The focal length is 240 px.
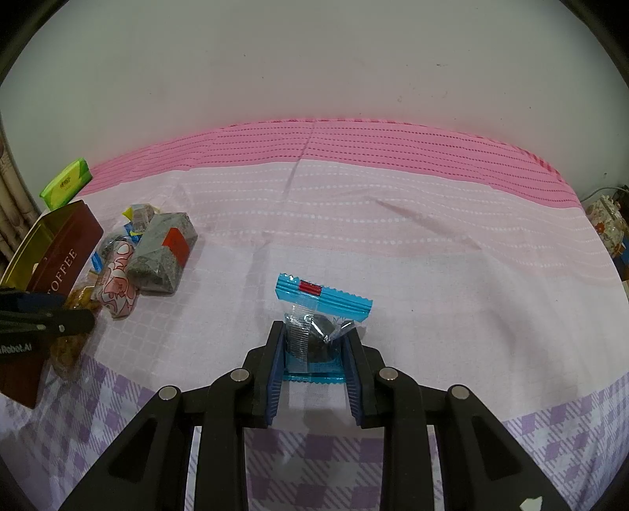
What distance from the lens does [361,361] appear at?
0.279ft

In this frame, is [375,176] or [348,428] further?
[375,176]

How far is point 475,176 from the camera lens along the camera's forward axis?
0.768 feet

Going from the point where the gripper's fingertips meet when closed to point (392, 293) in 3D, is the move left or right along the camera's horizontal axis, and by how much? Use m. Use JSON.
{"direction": "right", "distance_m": 0.047}

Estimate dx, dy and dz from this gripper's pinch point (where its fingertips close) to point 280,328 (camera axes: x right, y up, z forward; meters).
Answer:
(-0.015, 0.009, -0.023)

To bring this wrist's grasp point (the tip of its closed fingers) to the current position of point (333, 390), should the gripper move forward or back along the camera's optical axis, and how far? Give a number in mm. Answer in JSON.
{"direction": "back", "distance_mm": 22}

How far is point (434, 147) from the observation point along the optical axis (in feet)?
0.888

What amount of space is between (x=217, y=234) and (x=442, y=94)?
0.379m

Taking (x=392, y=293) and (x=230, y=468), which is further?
(x=392, y=293)

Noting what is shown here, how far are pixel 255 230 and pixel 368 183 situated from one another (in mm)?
113

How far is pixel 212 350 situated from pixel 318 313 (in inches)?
2.64

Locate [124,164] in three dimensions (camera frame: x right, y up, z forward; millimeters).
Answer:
(-373, 204, 341)

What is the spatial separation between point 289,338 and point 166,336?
0.087m

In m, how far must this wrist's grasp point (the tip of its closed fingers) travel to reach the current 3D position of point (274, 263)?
0.056

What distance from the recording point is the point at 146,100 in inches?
11.75

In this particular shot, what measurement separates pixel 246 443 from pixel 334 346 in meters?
0.066

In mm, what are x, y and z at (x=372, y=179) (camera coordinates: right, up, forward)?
(58, 85, 219)

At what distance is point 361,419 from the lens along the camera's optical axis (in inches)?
2.53

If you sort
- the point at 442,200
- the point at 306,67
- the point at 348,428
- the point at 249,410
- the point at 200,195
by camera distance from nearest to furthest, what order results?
the point at 249,410 < the point at 348,428 < the point at 442,200 < the point at 200,195 < the point at 306,67

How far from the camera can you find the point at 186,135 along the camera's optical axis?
0.359 metres

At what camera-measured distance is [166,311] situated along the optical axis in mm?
140

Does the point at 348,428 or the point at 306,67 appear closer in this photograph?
the point at 348,428

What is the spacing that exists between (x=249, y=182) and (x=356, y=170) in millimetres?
110

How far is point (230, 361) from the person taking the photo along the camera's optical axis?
0.119 m

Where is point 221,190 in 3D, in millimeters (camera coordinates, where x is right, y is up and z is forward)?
(-92, 78, 225)

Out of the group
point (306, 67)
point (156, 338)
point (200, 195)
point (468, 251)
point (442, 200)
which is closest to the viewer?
point (156, 338)

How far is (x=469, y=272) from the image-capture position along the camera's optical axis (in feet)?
0.479
